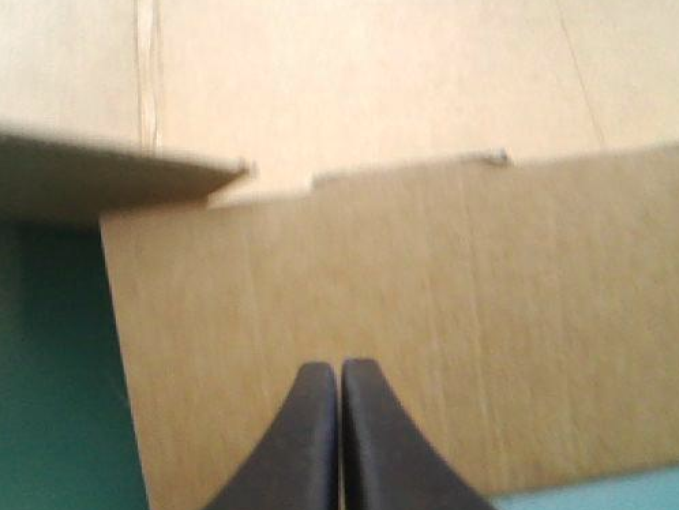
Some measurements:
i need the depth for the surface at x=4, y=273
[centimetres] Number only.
23.3
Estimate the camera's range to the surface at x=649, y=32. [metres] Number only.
0.274
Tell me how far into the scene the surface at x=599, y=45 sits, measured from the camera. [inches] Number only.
10.7
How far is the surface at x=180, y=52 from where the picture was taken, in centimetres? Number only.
26.6
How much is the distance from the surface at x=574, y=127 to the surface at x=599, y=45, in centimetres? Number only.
4.0
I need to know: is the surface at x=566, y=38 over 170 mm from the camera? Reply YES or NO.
YES
